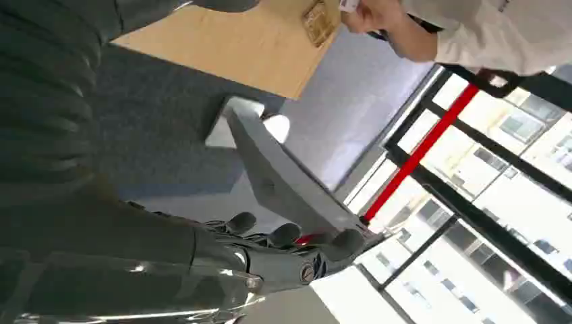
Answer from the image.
Identify the one closer to the camera: the point at 197,129 or the point at 324,123.
Answer:
The point at 197,129
Identify the one closer to the camera: the point at 189,192 or the point at 432,78.
Answer:
The point at 189,192
distance camera the point at 463,199
No need to be exact. Say it as you would aloud.
Answer:
Two hundred ninety centimetres
How far away from the viewer does the point at 380,123 sit? No need to be exact. Say it as you would aloud.
Answer:
Three hundred twenty-nine centimetres
What's the distance from my viewpoint to the point at 454,90? No need to be exact. Say it as you would aloud.
Answer:
Two hundred ninety-eight centimetres
I'd like to know the distance between the point at 324,123 and the point at 380,123. No need to be exact. Say it as you would aloud.
Answer:
One hundred five centimetres
